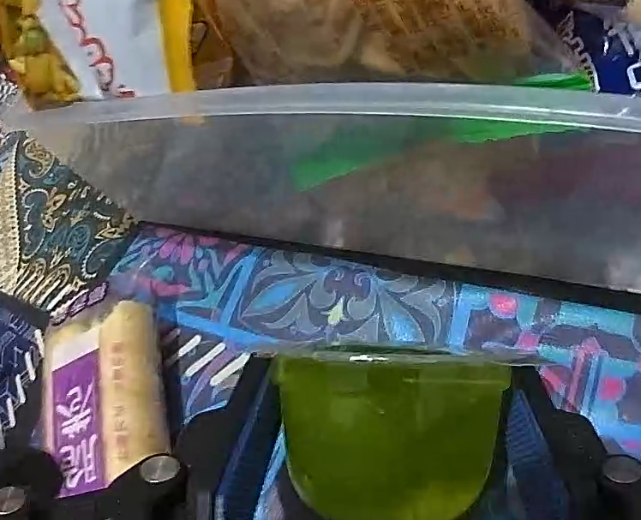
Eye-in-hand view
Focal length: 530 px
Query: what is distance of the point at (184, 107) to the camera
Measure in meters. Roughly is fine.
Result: Around 0.11 m.
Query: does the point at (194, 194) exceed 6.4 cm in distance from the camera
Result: Yes.
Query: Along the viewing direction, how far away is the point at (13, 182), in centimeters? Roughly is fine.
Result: Around 26 cm.
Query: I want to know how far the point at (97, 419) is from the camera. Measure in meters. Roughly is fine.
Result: Around 0.13 m.
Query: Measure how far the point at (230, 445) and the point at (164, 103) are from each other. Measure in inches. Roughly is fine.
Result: Around 3 in.
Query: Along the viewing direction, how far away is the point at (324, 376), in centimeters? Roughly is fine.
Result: Around 10 cm.
